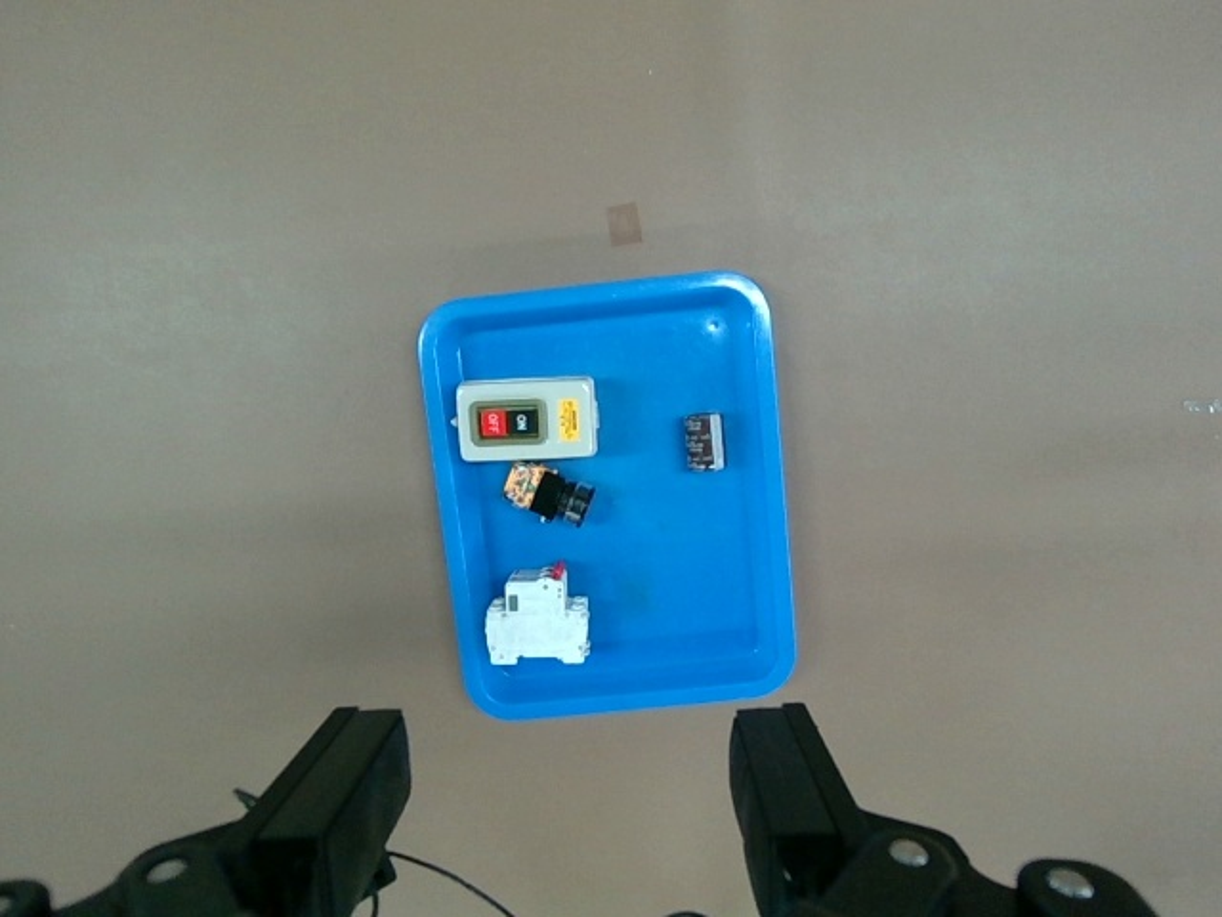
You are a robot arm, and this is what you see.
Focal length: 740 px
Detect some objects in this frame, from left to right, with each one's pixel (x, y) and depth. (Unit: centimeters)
white circuit breaker: [520, 419], 52.9 cm
white circuit breaker: [535, 616], 56.8 cm
blue plastic tray: [682, 558], 59.6 cm

